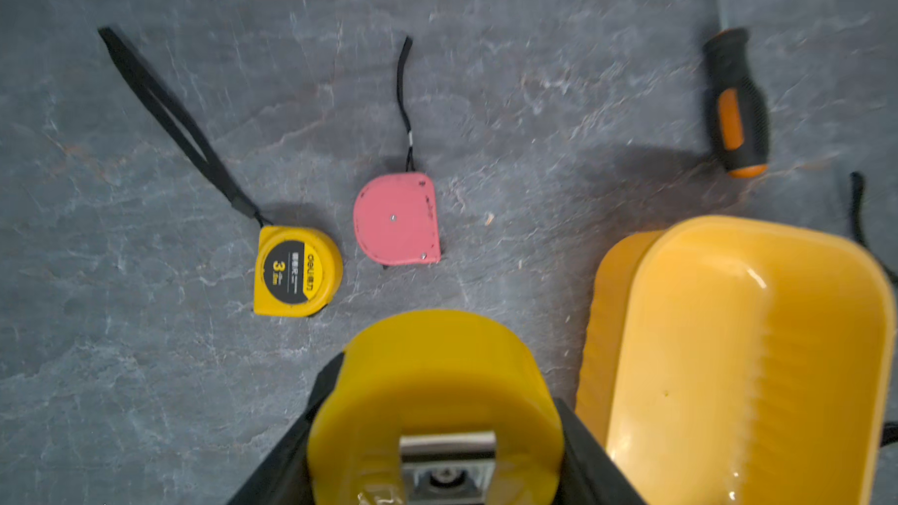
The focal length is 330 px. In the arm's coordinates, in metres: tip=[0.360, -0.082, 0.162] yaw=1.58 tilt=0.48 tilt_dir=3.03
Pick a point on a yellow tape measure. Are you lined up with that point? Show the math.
Yellow tape measure: at (431, 359)
Where the gripper would land: (434, 422)
Offset right in the picture ≈ -0.002 m
Offset up in the picture ≈ 0.026 m
Picture right, in the arm's axes = (cos(yaw), sin(yaw)) = (cos(1.58), sin(1.58)) = (-0.009, 1.000)
Picture up, in the arm's axes = (-sin(yaw), cos(yaw)) = (-1.000, -0.009)
Move = offset right × picture right + offset up × picture up = -0.002 × (-0.009, 1.000) + 0.026 × (-1.000, -0.009) = (-0.026, -0.002) m
Target = tip + move = (0.360, -0.082) + (-0.026, -0.002) = (0.334, -0.084) m
Length of the move = √((-0.026)² + (-0.002)²) = 0.026 m
Lined up (within 0.02 m)? 0.026 ≥ 0.02, so no
